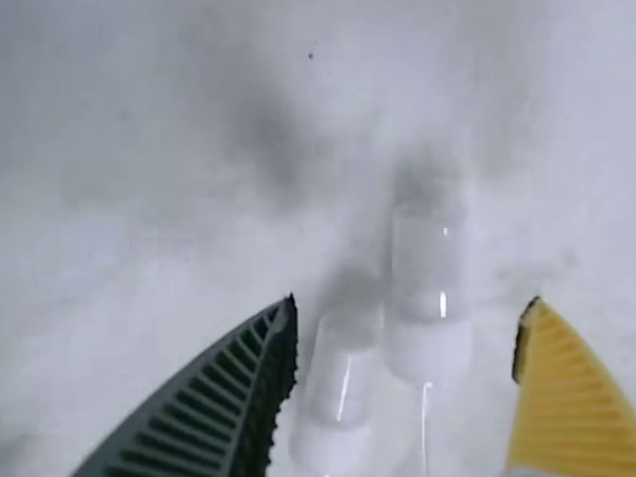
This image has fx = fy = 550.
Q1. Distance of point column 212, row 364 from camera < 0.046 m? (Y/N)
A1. N.

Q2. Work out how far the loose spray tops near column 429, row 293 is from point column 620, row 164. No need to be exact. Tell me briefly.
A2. The distance is about 0.06 m.

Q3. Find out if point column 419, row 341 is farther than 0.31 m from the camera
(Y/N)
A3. N.

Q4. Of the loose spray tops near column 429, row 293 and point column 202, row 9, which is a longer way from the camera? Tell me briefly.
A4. It would be the loose spray tops near column 429, row 293.

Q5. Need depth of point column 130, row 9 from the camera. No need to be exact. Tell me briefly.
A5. About 0.13 m from the camera.

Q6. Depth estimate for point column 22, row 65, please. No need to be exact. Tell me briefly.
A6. Point column 22, row 65 sits about 0.13 m away.

